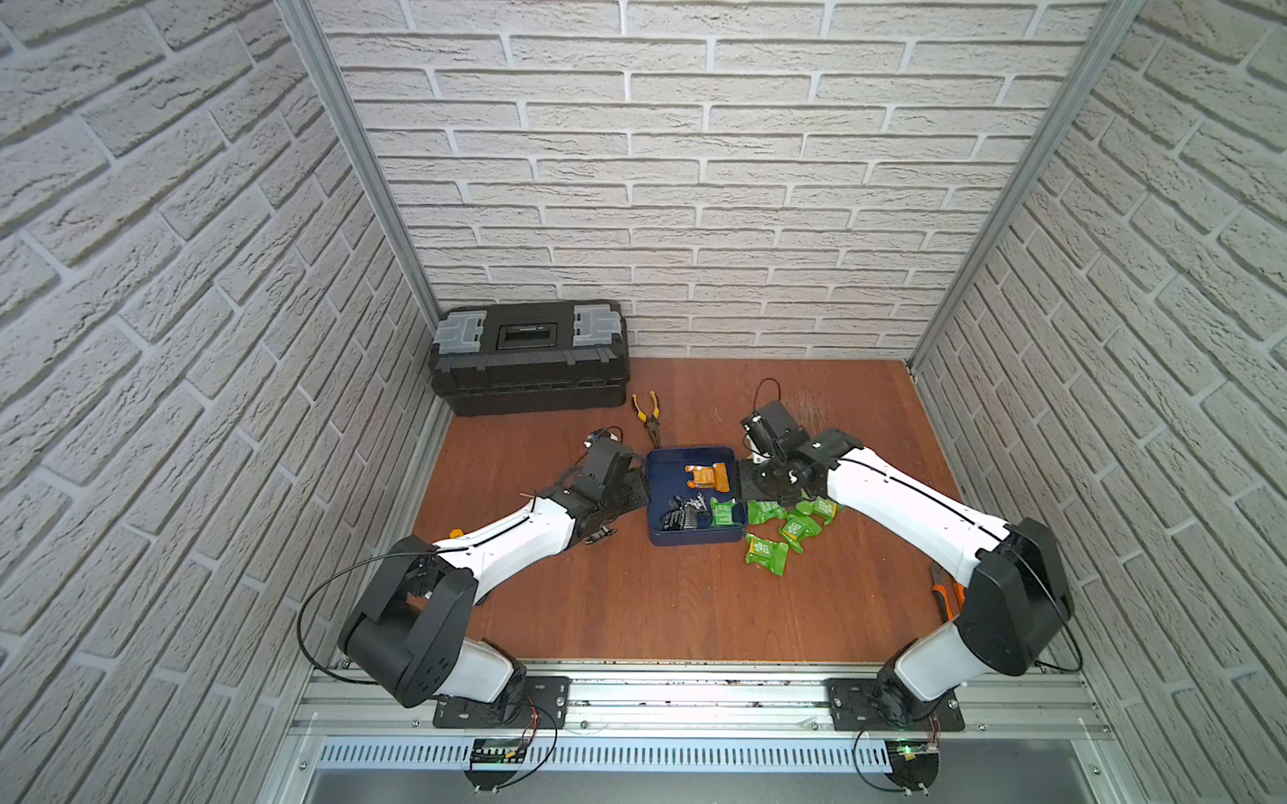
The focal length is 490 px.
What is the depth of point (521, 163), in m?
0.892
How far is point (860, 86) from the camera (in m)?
0.795
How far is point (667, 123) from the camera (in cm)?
83.6
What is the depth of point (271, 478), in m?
0.679
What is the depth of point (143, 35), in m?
0.503
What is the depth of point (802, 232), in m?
1.002
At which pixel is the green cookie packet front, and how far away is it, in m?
(796, 528), 0.927 m
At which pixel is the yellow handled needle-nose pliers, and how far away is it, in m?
(652, 421), 1.103 m
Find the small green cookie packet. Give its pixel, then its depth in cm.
(723, 512), 94.2 cm
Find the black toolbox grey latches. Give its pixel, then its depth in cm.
(541, 355), 99.9 cm
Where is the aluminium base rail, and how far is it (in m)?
(627, 737), 0.733 m
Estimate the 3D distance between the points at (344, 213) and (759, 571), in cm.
97.3
